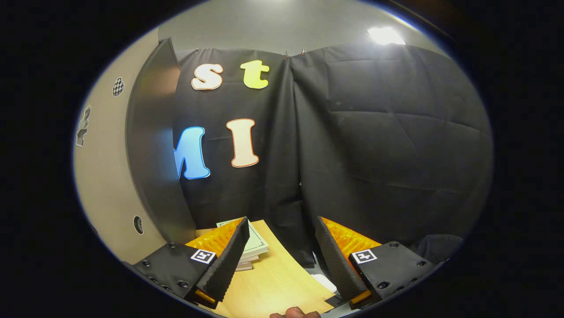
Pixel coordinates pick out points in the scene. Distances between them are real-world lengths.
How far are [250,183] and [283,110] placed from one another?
0.55 metres

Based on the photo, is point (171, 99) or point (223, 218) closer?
point (171, 99)

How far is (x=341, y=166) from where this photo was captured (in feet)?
2.17

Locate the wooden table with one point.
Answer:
(273, 282)

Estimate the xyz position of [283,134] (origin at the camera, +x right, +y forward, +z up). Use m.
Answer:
(0.009, 0.836, 0.191)

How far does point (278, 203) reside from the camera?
886mm

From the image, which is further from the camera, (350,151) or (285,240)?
(285,240)

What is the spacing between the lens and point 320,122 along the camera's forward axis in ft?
2.36

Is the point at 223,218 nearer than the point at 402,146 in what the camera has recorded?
No

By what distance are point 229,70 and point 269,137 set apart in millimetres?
570

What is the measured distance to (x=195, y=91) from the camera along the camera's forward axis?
0.56 meters

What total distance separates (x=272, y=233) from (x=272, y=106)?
2.813 ft

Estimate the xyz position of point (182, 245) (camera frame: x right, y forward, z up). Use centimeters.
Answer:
(-7.4, 6.5, -6.9)

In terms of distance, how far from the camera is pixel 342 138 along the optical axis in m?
0.64

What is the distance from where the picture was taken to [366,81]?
1.634 ft

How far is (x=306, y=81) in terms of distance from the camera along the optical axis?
735 millimetres

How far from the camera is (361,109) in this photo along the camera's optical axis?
21.57 inches

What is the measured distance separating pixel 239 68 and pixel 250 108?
13.30 inches
